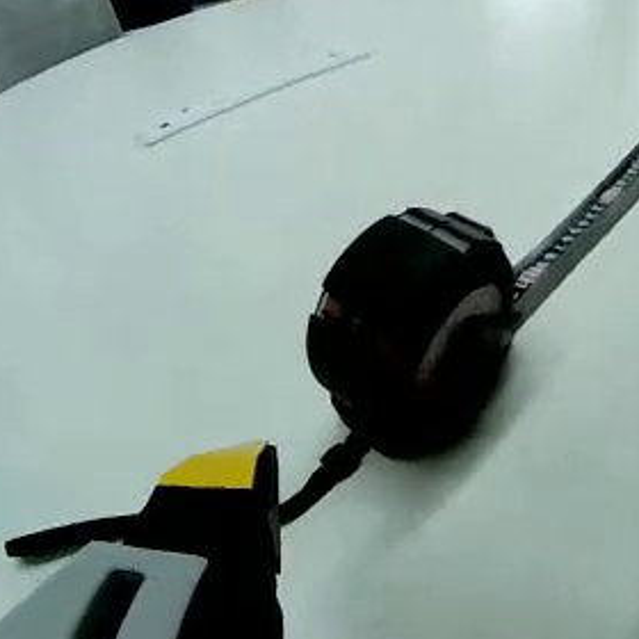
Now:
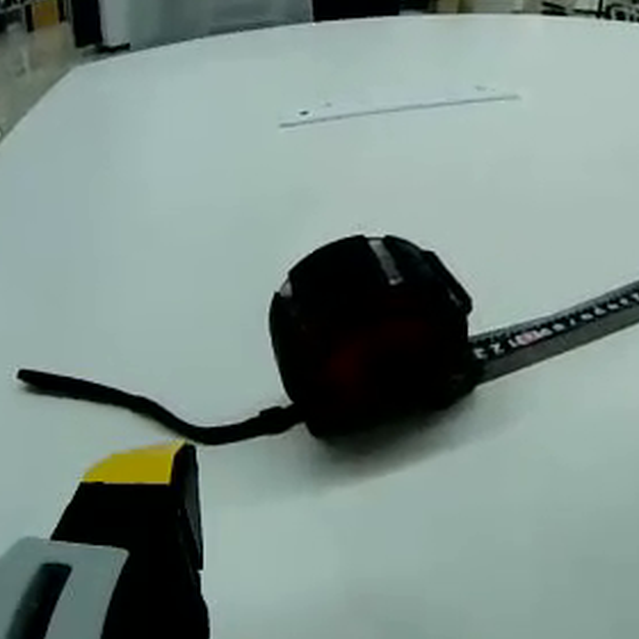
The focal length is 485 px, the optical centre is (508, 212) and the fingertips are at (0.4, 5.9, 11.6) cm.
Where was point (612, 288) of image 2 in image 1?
[567, 208]
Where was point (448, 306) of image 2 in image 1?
[502, 260]
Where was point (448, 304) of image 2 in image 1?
[502, 258]
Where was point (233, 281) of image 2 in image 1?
[173, 326]
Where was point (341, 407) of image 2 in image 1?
[424, 412]
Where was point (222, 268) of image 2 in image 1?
[151, 315]
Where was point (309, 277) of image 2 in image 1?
[353, 281]
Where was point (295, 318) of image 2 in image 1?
[359, 333]
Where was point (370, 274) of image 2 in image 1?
[431, 251]
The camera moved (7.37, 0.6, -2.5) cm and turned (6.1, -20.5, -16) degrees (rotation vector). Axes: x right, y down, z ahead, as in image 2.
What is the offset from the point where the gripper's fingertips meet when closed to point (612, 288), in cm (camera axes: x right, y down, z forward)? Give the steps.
Match in image 1: (567, 208)
Lens distortion: small
With the camera's turn undone = (567, 208) rotated by (-6.1, 20.5, 16) degrees = (749, 307)
Shift in x = 749 − 612 = 137 px
Pixels from centre = 749 − 508 = 241 px
Depth = (focal length × move right − pixels from centre × move ahead) ÷ shift = (485 × 7.37 − 241 × (-2.5)) ÷ 137 = (3574.45 − (-602.5)) ÷ 137 = 4176.95 ÷ 137 = 30.5 cm
Right of the camera ≈ 6.7 cm
Down from the camera ≈ 4.9 cm
From the fingertips = (right, down, depth) − fingertips = (6.7, 4.9, 30.5) − (0.4, 5.9, 11.6) = (6.3, -1.0, 18.9) cm
If I closed now, would that point be between the fingertips? no
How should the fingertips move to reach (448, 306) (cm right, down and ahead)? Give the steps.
Match in image 1: (502, 260)
Lens distortion: small
With the camera's turn undone = (502, 260) rotated by (-6.1, 20.5, 16) degrees = (660, 339)
Shift in x = 660 − 448 = 212 px
Pixels from centre = 660 − 508 = 152 px
Depth = (focal length × move right − pixels from centre × move ahead) ÷ shift = (485 × 7.37 − 152 × (-2.5)) ÷ 212 = (3574.45 − (-380)) ÷ 212 = 3954.45 ÷ 212 = 18.7 cm
Right of the camera = (x − centre x) × depth ÷ focal length = (448 − 508) × 18.7 ÷ 485 = -2.3 cm
Down from the camera = (y − centre y) × depth ÷ focal length = (306 − 212) × 18.7 ÷ 485 = 3.6 cm
From the fingertips = (right, down, depth) − fingertips = (-2.3, 3.6, 18.7) − (0.4, 5.9, 11.6) = (-2.7, -2.3, 7.1) cm
If I closed now, would that point be between the fingertips? no
